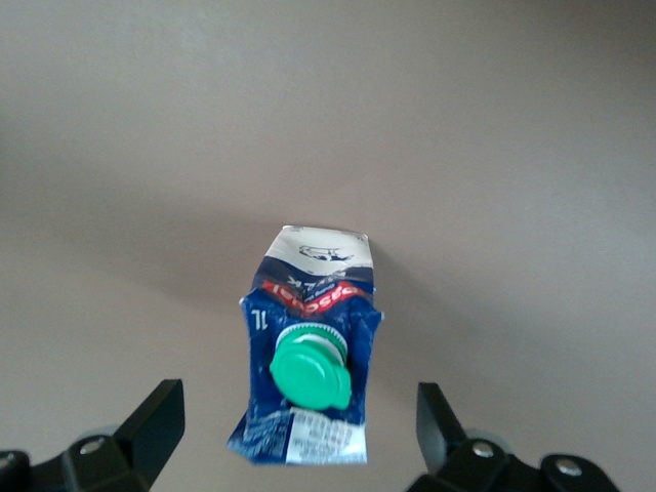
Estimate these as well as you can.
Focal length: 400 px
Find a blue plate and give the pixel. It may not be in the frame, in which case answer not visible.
not visible
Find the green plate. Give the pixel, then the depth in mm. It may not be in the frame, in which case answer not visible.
not visible
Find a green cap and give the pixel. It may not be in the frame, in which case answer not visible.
(311, 374)
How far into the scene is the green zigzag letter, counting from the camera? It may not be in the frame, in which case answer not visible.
not visible
